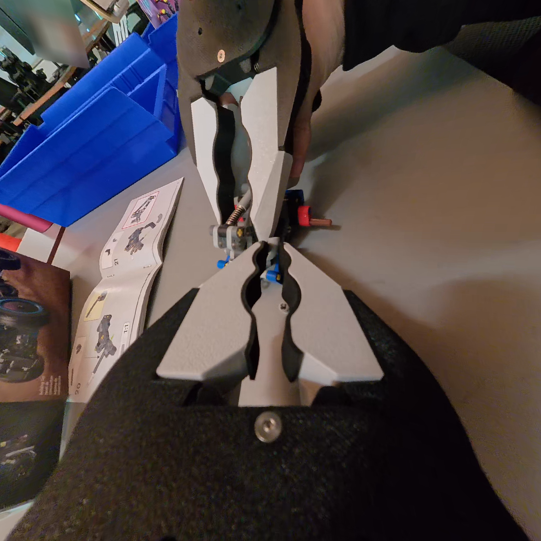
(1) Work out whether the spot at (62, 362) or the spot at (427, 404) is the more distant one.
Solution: the spot at (62, 362)
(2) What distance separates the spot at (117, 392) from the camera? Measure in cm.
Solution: around 6.0 cm
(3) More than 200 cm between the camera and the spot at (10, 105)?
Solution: yes
